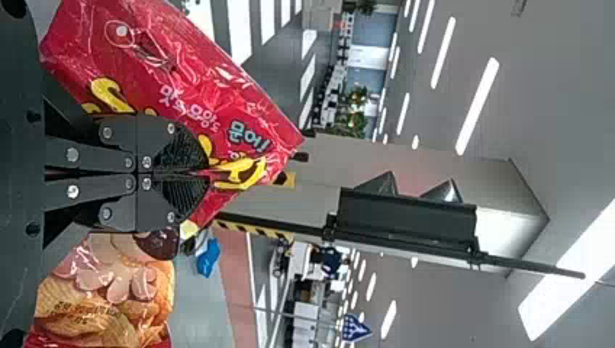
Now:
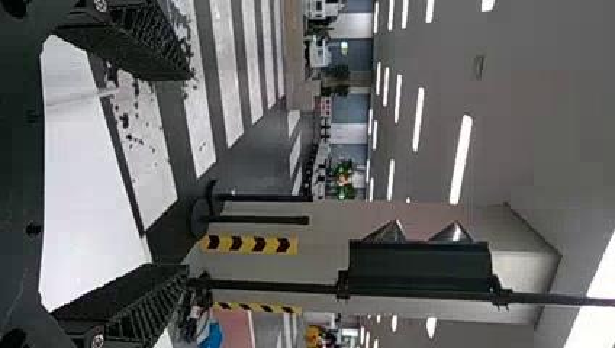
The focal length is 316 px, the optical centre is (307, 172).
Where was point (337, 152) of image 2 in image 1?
[353, 77]
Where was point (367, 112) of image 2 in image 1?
[391, 35]
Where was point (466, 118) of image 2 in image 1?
[493, 61]
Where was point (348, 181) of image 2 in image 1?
[360, 110]
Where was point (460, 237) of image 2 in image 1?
[451, 196]
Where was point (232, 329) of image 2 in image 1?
[231, 244]
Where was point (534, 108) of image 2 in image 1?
[568, 62]
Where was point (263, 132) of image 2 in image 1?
[273, 53]
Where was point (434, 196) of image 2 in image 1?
[442, 138]
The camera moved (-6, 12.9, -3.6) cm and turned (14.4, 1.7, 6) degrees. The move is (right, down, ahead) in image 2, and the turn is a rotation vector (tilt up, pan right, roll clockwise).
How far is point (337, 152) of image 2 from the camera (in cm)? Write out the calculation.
In image 1: (353, 77)
Lens distortion: small
Without the rotation = (353, 77) rotated by (-14.4, -1.7, -6) degrees = (336, 156)
Parallax in y = 156 - 152 = 4 px, too small to triangulate
Depth by eye: about 1524.9 cm
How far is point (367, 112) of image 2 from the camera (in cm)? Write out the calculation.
In image 1: (391, 35)
Lens distortion: small
Without the rotation = (391, 35) rotated by (-14.4, -1.7, -6) degrees = (366, 115)
Parallax in y = 115 - 112 = 3 px, too small to triangulate
Depth by eye: about 1434.8 cm
